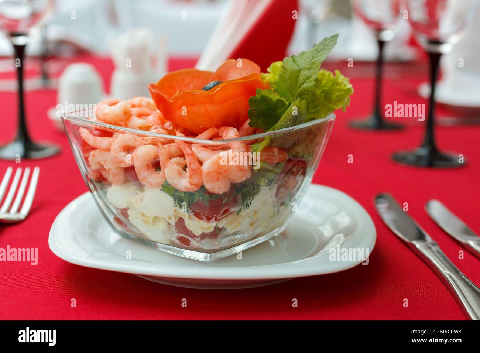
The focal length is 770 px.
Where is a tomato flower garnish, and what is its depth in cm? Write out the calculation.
Location: (211, 102)
Edges: (157, 105), (264, 84)
Apparent size = √((264 - 157)² + (105 - 84)²) = 109 px
Real size ≈ 6.0 cm
Depth = focal length · real size / apparent size = 770 · 6.0 / 109 = 42.4 cm
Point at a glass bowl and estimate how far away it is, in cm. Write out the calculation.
Location: (198, 195)
Edges: (85, 180), (307, 186)
Apparent size = √((307 - 85)² + (186 - 180)²) = 222 px
Real size ≈ 12.0 cm
Depth = focal length · real size / apparent size = 770 · 12.0 / 222 = 41.6 cm
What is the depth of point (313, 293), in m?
0.399
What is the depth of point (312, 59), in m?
0.433
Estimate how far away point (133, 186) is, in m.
0.418
